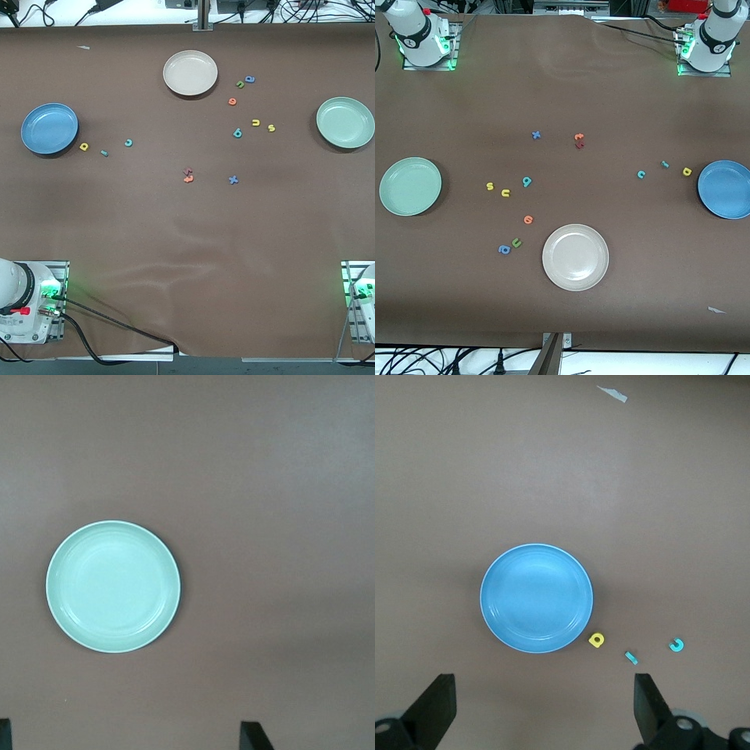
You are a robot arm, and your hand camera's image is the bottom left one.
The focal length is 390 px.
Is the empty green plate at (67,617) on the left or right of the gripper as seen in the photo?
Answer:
Left.
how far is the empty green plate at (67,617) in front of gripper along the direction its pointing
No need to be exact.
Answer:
Around 43 centimetres.
